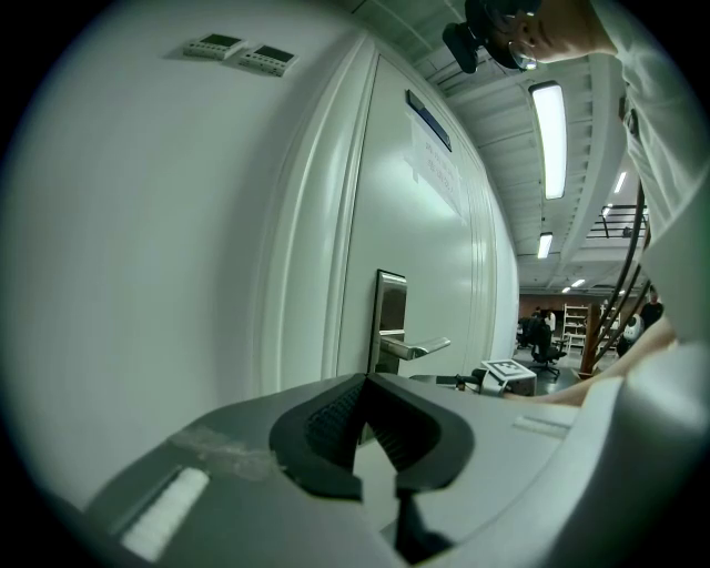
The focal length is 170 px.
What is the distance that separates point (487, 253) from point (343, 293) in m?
0.89

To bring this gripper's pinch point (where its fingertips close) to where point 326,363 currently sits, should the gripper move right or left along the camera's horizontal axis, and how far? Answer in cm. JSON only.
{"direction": "left", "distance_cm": 5.0}

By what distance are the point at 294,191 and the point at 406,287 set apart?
24.2 centimetres

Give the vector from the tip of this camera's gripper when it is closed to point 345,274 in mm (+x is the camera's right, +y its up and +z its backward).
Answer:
(-25, 70, -124)

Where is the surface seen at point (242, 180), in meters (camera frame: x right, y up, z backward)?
(-0.127, 0.117, -0.145)

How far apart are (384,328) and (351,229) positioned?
16.8cm

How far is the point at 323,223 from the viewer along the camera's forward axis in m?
0.20

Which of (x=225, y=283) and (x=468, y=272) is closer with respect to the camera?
(x=225, y=283)

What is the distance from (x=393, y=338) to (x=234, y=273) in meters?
0.25

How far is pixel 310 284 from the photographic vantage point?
0.19 metres

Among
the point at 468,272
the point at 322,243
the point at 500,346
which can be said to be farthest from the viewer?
the point at 500,346

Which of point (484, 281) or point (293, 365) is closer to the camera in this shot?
point (293, 365)

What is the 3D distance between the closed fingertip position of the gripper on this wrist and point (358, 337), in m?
0.14

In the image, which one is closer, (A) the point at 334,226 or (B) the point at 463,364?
(A) the point at 334,226

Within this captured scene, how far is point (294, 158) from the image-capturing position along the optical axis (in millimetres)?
161

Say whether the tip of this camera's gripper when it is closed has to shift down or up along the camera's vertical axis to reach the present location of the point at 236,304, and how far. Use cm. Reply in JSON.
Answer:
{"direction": "up", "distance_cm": 3.5}

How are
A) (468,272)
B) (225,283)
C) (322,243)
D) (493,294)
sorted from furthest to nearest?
(493,294), (468,272), (322,243), (225,283)

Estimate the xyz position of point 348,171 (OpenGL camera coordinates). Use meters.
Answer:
(-0.014, 0.179, -0.231)

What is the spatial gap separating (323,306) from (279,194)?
0.14m

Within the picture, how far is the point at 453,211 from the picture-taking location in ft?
1.56

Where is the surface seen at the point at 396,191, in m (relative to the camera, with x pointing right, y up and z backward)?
(0.078, 0.190, -0.305)

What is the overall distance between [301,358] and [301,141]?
10.31 inches

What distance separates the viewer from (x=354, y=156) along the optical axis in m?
0.24

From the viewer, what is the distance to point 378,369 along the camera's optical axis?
0.27m

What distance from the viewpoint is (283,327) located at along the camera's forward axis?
0.528 feet

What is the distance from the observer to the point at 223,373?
0.14 m

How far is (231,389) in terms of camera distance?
13.9 cm
